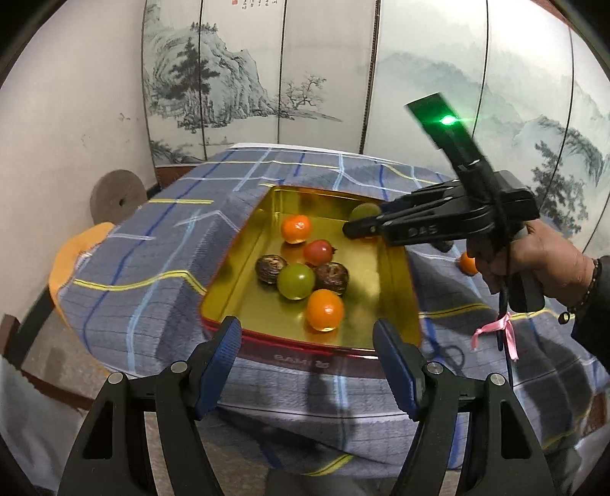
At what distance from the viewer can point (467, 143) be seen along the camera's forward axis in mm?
112

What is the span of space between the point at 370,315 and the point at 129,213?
5.340 feet

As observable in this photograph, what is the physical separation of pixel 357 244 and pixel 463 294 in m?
0.16

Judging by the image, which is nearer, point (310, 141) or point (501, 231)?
point (501, 231)

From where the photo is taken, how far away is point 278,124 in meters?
1.10

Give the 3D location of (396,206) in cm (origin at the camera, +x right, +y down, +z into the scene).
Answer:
(9.4, -5.3, 22.5)

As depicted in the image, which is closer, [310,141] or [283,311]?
[283,311]

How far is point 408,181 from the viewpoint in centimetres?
51.5

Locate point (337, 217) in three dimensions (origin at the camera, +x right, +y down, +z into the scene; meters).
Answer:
(0.048, -0.061, 0.347)

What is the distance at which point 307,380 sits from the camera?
0.17 metres

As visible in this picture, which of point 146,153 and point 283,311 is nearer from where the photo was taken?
point 283,311

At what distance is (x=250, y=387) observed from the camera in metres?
0.16

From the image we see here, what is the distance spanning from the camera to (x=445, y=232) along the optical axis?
134mm

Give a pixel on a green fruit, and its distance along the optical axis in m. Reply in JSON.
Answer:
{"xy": [296, 281], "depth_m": 0.220}

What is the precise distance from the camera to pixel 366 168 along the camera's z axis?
485mm

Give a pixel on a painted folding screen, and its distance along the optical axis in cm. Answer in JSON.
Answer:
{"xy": [305, 76], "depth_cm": 86.2}

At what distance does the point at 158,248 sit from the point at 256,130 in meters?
1.12

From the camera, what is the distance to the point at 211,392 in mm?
70

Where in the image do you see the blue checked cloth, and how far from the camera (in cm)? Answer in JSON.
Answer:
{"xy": [153, 267], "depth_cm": 23.2}

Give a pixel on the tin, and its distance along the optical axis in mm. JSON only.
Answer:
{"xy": [397, 275], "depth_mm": 245}

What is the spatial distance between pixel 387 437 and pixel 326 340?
0.11 m
